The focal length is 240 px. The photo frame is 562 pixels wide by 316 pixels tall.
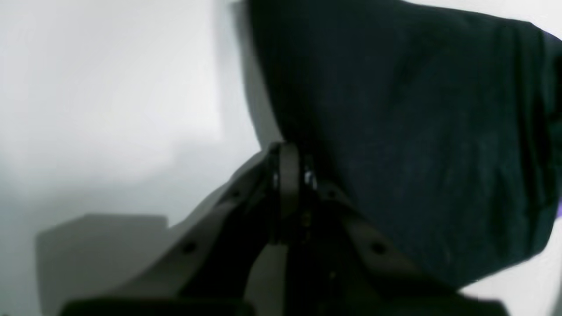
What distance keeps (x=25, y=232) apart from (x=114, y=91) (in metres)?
0.062

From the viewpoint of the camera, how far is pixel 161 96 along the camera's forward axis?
0.318 ft

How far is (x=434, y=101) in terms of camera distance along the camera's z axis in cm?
13.6

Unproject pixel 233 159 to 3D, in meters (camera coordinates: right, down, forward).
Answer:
(-0.023, -0.001, 0.107)

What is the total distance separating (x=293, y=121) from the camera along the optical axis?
0.352 feet

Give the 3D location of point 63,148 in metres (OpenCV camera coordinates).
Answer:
(-0.084, -0.005, 0.089)

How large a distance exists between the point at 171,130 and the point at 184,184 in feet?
0.076

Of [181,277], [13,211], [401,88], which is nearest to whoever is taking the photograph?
[181,277]

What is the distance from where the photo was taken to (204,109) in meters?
0.102

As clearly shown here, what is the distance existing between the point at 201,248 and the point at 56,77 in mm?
87

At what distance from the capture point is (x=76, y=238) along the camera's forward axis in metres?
0.091

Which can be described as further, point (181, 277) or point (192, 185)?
point (192, 185)

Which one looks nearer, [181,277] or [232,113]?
[181,277]

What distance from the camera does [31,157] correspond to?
0.282ft

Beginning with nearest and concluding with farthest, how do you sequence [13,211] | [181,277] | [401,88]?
[181,277]
[13,211]
[401,88]

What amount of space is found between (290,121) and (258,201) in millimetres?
40

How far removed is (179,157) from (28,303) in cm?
7.8

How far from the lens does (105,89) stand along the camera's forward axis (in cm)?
9.2

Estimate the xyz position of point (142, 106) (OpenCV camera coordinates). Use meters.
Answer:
(-0.057, -0.022, 0.095)

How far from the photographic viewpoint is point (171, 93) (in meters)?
0.098

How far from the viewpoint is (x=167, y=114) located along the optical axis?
0.098 meters

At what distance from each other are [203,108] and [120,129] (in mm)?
33
